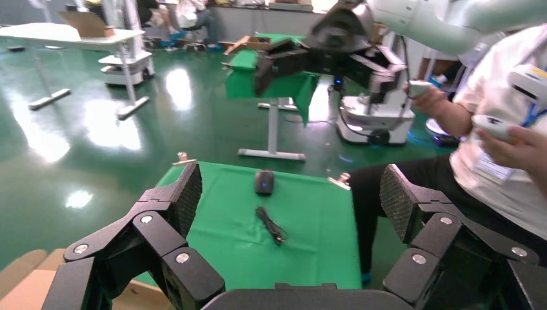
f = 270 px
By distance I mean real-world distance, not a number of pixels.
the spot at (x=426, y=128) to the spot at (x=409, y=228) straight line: 2629mm
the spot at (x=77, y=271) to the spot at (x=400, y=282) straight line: 92mm
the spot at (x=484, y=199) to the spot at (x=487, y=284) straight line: 626mm
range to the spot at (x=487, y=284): 98mm
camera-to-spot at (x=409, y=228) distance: 123mm
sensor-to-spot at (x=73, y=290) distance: 76mm
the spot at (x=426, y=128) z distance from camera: 2397mm
